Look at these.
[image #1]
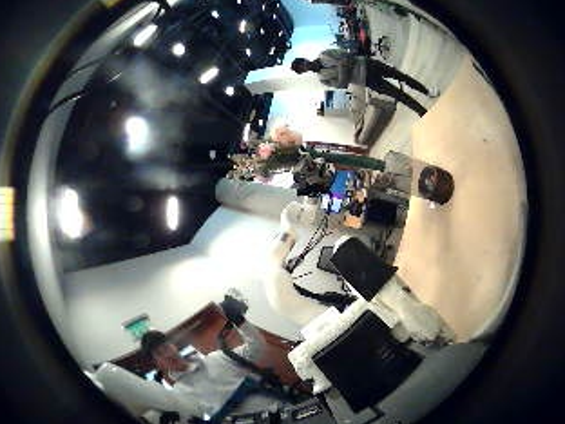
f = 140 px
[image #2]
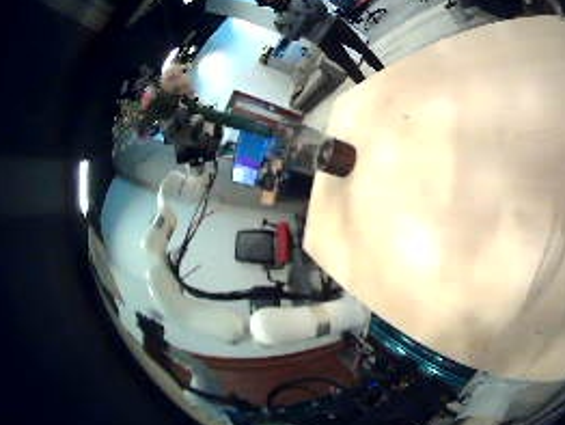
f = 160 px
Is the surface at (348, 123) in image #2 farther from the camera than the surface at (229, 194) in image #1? no
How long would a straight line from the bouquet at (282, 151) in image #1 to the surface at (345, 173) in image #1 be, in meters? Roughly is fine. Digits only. 1.7
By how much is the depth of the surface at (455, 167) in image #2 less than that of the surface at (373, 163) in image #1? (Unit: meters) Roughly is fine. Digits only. 0.2
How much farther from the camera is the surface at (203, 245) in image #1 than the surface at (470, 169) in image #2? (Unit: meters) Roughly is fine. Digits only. 2.4
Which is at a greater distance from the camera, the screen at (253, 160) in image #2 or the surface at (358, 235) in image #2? screen at (253, 160) in image #2
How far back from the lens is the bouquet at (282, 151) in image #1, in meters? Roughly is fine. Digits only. 0.5
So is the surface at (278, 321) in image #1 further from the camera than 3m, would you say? no
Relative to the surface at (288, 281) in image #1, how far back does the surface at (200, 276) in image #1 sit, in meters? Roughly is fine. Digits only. 1.4
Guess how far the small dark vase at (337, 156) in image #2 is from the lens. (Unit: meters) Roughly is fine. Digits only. 0.4
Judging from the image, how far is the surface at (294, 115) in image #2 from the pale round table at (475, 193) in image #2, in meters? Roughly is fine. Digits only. 4.5
